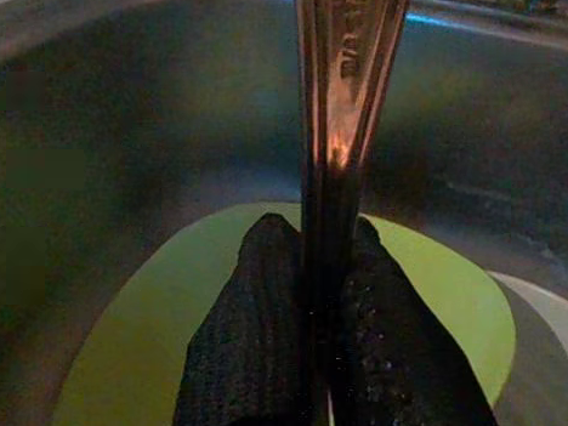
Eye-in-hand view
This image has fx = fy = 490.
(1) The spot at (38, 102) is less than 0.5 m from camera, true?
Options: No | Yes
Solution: Yes
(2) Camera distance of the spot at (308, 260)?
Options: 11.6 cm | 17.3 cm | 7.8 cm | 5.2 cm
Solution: 7.8 cm
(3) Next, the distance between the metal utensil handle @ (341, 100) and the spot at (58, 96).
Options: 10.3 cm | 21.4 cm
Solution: 21.4 cm
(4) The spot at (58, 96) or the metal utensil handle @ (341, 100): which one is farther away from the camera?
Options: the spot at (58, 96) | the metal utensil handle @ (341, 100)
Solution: the spot at (58, 96)
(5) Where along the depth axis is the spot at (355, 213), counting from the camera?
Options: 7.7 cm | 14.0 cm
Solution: 7.7 cm
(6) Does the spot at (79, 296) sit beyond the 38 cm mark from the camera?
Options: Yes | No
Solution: No
